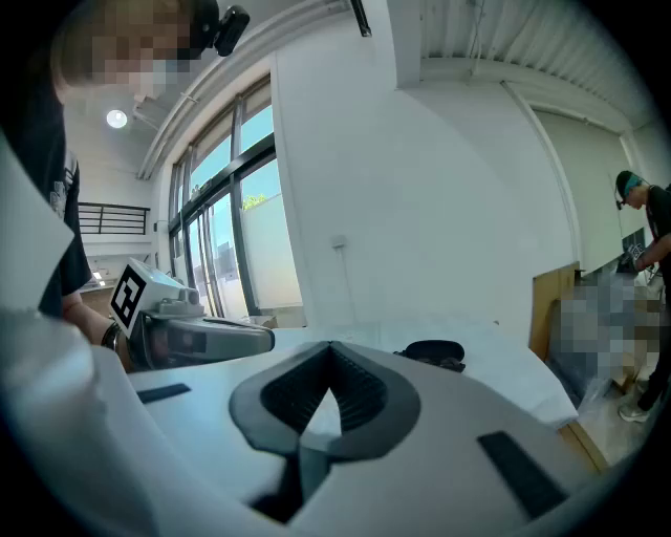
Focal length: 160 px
Operator: please estimate depth for the point at (x=442, y=330)
(in millimetres)
Robot: ~503 mm
Operator: I need to know which of the case near (x=434, y=351) and the point at (x=214, y=187) is farther from the camera.
Robot: The point at (x=214, y=187)
Operator: i need the depth for the point at (x=299, y=149)
(in millimetres)
Robot: ~1115 mm
